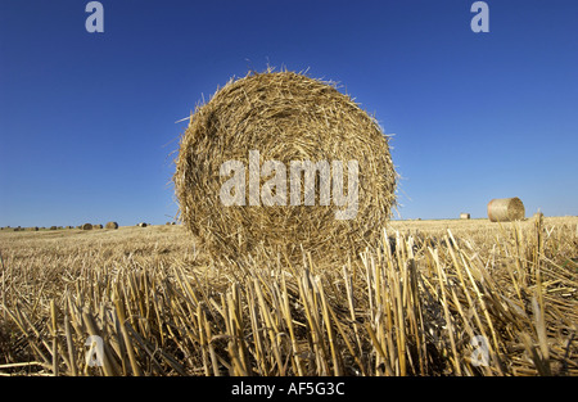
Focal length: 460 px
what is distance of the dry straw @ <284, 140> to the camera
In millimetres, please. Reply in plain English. Along the camera's viewing axis, the dry straw @ <284, 140> is 3025 mm out.
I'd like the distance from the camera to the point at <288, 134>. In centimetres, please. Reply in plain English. The estimated depth of the point at <288, 134> from the camera is 303.2 cm.
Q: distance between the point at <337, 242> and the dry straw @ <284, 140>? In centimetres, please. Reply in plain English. Between the point at <337, 242> and the dry straw @ <284, 140>, the distance is 74.7 cm.
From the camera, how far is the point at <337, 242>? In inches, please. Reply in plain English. From the lens, the point at <337, 242> is about 114.8 in away.
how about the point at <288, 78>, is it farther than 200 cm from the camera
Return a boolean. True
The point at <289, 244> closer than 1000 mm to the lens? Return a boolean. False
